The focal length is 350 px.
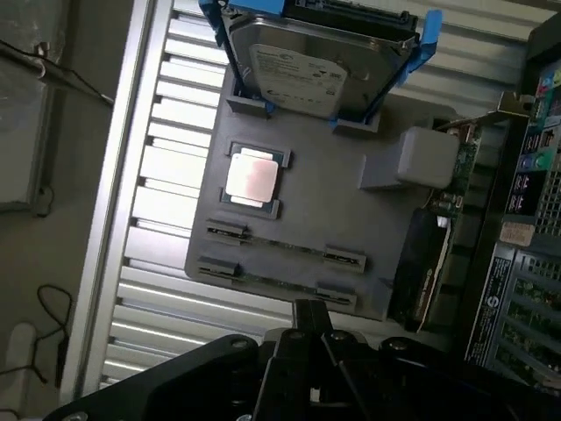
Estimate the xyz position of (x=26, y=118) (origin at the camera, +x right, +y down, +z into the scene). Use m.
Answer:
(-0.785, -0.297, 1.058)

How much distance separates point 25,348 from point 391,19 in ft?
5.107

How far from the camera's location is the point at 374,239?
31.8 cm

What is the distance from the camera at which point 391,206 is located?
31.7 centimetres

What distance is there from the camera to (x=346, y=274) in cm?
32.0

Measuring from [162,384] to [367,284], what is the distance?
0.263 metres

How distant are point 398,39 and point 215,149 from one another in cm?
19.4

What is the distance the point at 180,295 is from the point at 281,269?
104mm

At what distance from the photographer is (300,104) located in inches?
11.20

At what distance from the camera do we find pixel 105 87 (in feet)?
3.830

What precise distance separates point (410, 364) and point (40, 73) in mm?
612

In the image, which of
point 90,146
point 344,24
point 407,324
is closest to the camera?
point 344,24

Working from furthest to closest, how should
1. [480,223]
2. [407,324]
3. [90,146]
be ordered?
[90,146] → [480,223] → [407,324]

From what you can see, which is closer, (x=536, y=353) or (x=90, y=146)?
(x=536, y=353)

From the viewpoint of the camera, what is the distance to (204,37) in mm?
324

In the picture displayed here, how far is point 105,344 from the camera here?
1.111 ft

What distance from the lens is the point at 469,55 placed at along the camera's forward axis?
318 mm

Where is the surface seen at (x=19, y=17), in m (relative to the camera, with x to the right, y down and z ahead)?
(-0.769, -0.584, 1.011)

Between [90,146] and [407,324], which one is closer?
[407,324]

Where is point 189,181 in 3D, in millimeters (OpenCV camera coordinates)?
(-86, -32, 329)

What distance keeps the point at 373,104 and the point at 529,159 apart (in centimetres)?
14.9

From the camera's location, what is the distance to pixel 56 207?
3.954 feet

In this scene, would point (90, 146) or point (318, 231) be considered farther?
point (90, 146)
